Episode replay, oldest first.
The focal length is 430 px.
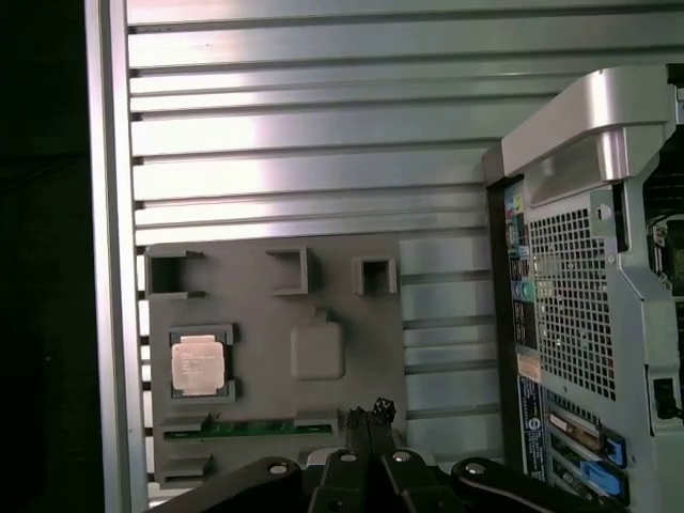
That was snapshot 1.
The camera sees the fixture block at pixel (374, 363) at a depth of 0.368 m.
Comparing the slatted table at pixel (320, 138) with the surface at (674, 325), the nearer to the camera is the surface at (674, 325).
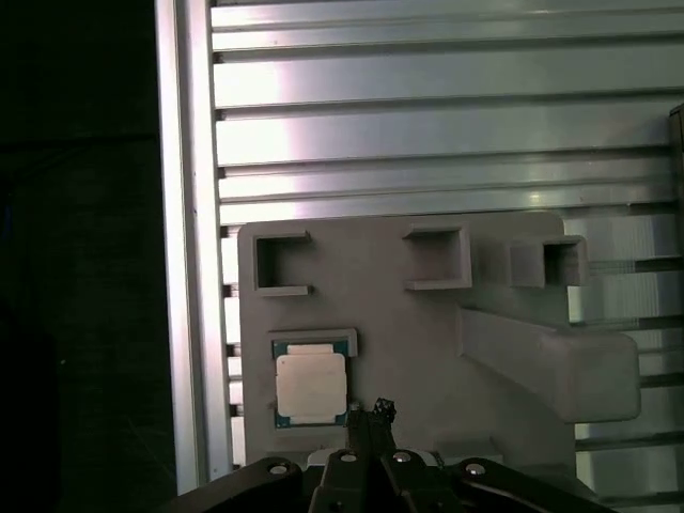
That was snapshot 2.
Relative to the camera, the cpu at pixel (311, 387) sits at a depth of 0.261 m.
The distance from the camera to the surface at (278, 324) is 0.278 m.
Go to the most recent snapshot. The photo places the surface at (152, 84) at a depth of 1.107 m.
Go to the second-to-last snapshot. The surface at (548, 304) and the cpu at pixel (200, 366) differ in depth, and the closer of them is the surface at (548, 304).
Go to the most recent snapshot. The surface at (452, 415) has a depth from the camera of 0.278 m.
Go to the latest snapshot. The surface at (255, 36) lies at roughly 0.289 m from the camera.
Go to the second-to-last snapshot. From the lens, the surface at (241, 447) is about 0.362 m away.
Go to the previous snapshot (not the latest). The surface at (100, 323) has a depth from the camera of 0.369 m.
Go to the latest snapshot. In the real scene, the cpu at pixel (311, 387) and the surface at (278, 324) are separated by 0.046 m, point to point.
